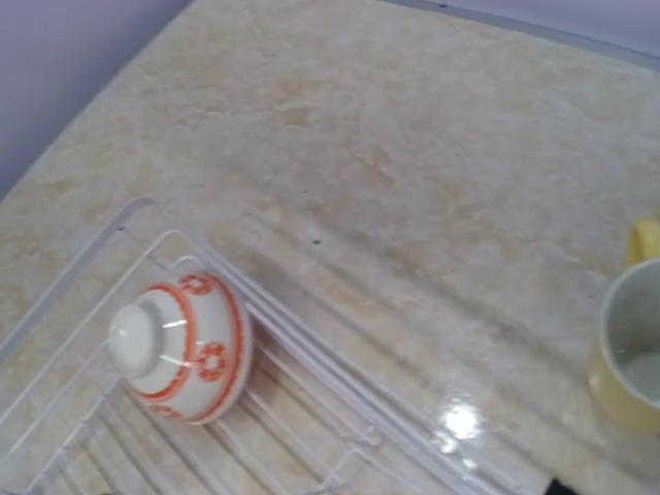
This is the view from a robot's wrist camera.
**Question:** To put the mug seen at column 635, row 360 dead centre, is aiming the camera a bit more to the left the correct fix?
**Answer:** no

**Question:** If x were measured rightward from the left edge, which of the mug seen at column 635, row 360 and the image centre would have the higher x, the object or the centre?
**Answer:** the object

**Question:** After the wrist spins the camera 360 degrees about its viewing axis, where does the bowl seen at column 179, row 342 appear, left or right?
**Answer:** left

